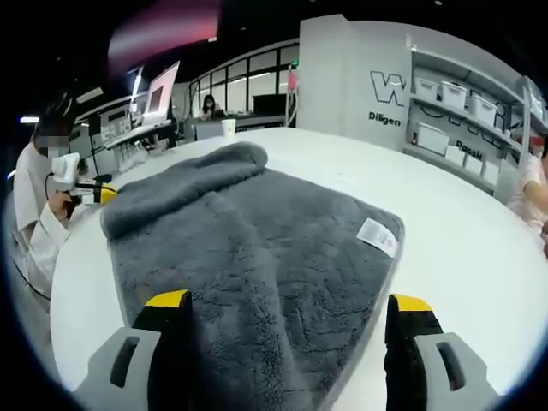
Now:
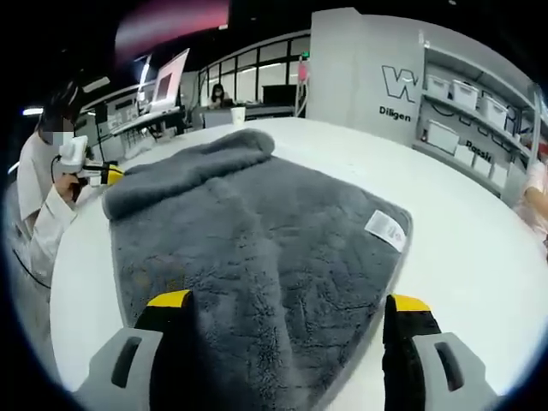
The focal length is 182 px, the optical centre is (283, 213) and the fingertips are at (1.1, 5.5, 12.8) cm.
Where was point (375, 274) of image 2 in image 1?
[368, 280]
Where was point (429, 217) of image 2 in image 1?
[422, 221]
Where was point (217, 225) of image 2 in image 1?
[215, 239]
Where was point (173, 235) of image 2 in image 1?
[173, 249]
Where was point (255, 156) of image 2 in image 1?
[250, 169]
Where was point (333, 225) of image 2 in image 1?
[326, 235]
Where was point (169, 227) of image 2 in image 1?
[170, 240]
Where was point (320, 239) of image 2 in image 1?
[313, 249]
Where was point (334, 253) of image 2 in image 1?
[327, 262]
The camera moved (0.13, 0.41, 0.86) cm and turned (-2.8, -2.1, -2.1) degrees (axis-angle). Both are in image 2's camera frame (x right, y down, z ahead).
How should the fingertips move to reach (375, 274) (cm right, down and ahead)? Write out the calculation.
In image 1: (368, 280)
Lens distortion: too large to triangulate
Depth ≈ 13.8 cm
Right of the camera ≈ 8.0 cm
Down from the camera ≈ 5.3 cm
Offset = (right, down, depth) - fingertips = (8.0, 5.3, 13.8) - (1.1, 5.5, 12.8) = (6.9, -0.2, 1.0) cm
If I closed now, would that point be between the fingertips? no
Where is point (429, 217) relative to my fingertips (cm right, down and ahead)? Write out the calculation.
In image 1: (422, 221)
Lens distortion: too large to triangulate
Depth ≈ 22.0 cm
Right of the camera ≈ 23.0 cm
Down from the camera ≈ 0.7 cm
Offset = (right, down, depth) - fingertips = (23.0, 0.7, 22.0) - (1.1, 5.5, 12.8) = (21.9, -4.8, 9.2) cm
If I closed now, would that point be between the fingertips? no
